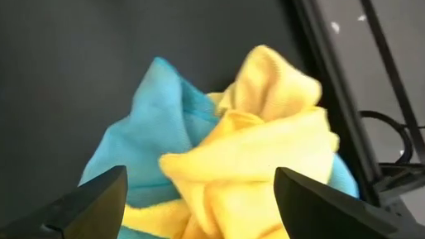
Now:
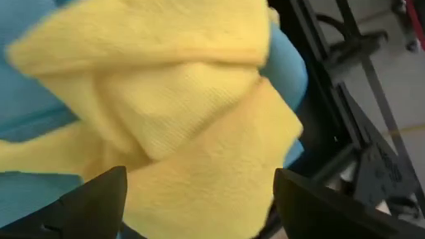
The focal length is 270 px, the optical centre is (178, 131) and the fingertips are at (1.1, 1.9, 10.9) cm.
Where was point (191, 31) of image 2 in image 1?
[276, 164]
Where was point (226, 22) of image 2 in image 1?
[301, 160]
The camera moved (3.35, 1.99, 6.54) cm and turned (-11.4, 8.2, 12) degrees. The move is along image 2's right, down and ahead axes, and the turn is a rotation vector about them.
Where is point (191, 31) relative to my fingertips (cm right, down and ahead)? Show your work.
In image 1: (276, 164)
Lens distortion: small
Corrected for the turn = (276, 164) rotated by (11.4, -8.2, -12) degrees = (233, 94)
Parallax in y = 94 - 31 = 63 px
Pixels from centre = 94 - 131 = -37 px
Depth = (focal length · move down - pixels from centre · move ahead) / parallax = (270 · 1.99 - (-37) · 6.54) / 63 = (537.3 - (-241.98)) / 63 = 779.28 / 63 = 12.4 cm
Right of the camera = (x - centre x) · depth / focal length = (191 - 178) · 12.4 / 270 = 0.6 cm
Down from the camera = (y - centre y) · depth / focal length = (31 - 131) · 12.4 / 270 = -4.6 cm
Offset = (right, down, depth) - fingertips = (0.6, -4.6, 12.4) - (1.1, 1.9, 10.9) = (-0.5, -6.5, 1.5) cm
Between the fingers? no
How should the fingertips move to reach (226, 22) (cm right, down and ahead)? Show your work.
In image 1: (301, 160)
Lens distortion: small
Corrected for the turn = (301, 160) rotated by (11.4, -8.2, -12) degrees = (255, 85)
Parallax in y = 85 - 22 = 63 px
Pixels from centre = 85 - 131 = -46 px
Depth = (focal length · move down - pixels from centre · move ahead) / parallax = (270 · 1.99 - (-46) · 6.54) / 63 = (537.3 - (-300.84)) / 63 = 838.14 / 63 = 13.3 cm
Right of the camera = (x - centre x) · depth / focal length = (226 - 178) · 13.3 / 270 = 2.4 cm
Down from the camera = (y - centre y) · depth / focal length = (22 - 131) · 13.3 / 270 = -5.4 cm
Offset = (right, down, depth) - fingertips = (2.4, -5.4, 13.3) - (1.1, 1.9, 10.9) = (1.3, -7.3, 2.4) cm
Between the fingers? no
